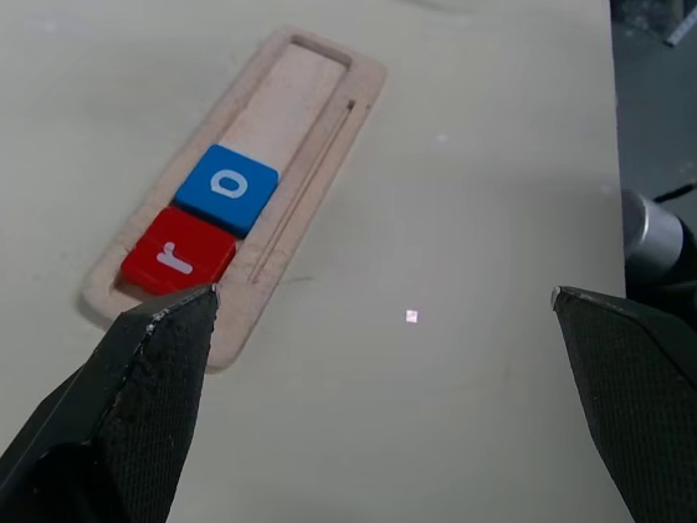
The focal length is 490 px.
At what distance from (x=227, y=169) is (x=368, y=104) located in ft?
0.252

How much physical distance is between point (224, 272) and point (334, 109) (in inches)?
3.72

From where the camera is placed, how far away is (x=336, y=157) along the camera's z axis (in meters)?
0.211

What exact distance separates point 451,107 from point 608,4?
166 mm

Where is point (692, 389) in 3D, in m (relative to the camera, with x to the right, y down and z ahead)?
(0.045, 0.017, 0.063)

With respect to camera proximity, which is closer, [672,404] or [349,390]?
[672,404]

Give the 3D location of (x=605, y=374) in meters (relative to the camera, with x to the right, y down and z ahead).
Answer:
(0.044, 0.019, 0.084)

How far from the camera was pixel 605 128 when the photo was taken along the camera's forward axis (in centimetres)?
26.1

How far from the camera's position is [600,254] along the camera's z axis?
0.221 metres

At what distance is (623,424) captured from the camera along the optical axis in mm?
79

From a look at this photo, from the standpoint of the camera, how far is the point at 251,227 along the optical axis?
18.7 cm

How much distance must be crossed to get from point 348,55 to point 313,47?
17mm

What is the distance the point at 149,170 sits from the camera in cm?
19.2

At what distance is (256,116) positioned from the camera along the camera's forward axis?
21.3 cm

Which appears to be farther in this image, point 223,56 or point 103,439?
point 223,56

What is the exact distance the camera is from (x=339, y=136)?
0.712ft

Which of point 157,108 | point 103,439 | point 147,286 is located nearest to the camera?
point 103,439

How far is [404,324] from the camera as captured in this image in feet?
0.610

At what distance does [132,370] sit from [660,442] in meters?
0.074

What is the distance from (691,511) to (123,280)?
0.165m

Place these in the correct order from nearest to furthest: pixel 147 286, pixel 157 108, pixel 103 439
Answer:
pixel 103 439
pixel 147 286
pixel 157 108

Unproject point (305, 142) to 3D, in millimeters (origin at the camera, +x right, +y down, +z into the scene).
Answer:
(-19, -51, 212)

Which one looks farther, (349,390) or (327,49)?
(327,49)
